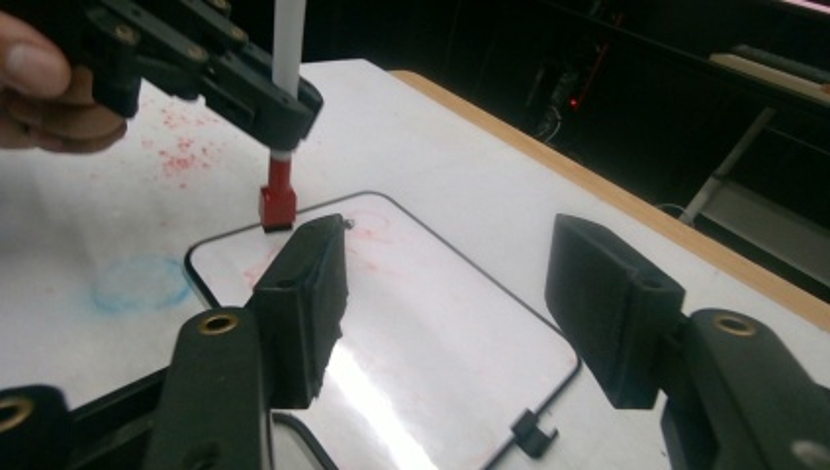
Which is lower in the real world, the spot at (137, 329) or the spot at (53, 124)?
The spot at (137, 329) is lower.
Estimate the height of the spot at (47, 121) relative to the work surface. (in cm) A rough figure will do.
Its height is 9 cm.
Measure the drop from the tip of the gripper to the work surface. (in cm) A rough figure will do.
The drop is 12 cm.
